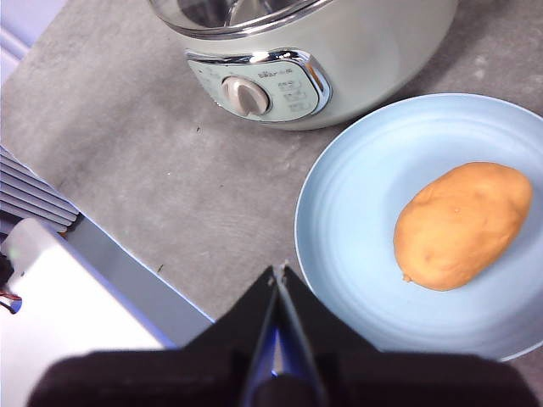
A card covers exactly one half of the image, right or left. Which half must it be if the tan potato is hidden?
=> right
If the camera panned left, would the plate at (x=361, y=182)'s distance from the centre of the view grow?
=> yes
